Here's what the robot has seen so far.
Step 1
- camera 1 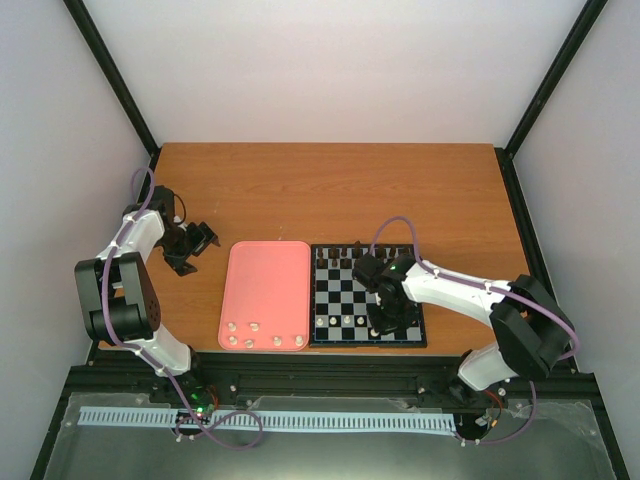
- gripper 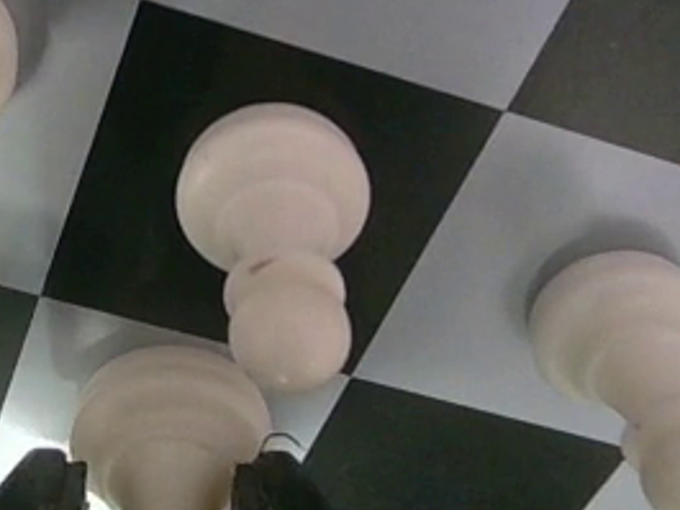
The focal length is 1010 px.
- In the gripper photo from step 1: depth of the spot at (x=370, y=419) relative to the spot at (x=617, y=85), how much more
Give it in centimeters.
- about 2.0 centimeters
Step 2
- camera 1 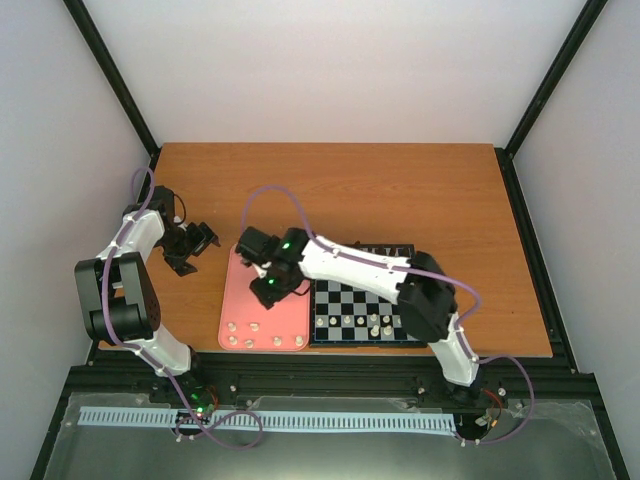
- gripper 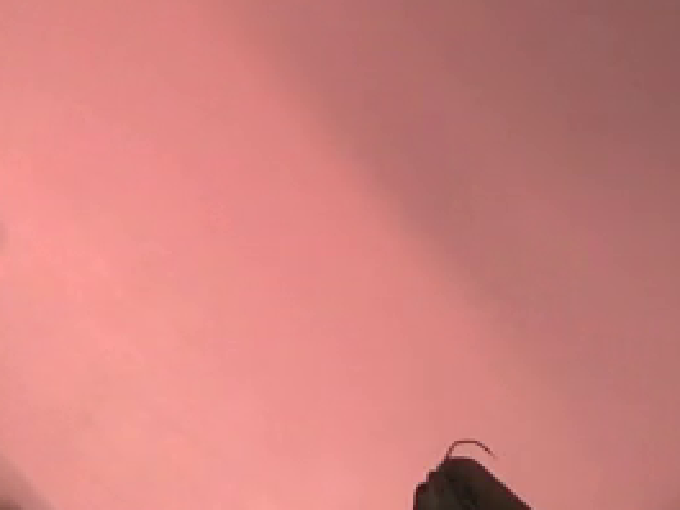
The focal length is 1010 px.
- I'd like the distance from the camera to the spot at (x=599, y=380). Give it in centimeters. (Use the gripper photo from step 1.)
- about 9.3 centimeters
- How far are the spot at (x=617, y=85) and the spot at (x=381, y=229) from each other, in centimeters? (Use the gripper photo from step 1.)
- about 2.3 centimeters
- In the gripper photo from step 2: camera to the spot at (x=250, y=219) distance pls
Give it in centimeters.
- about 18.0 centimeters
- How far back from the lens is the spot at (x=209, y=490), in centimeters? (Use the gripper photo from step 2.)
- about 19.5 centimeters
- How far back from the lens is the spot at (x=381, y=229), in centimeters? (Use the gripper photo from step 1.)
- about 9.2 centimeters
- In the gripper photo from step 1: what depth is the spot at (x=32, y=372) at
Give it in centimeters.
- about 9.8 centimeters
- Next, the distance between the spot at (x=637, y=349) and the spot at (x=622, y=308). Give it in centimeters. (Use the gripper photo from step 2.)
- about 0.8 centimeters
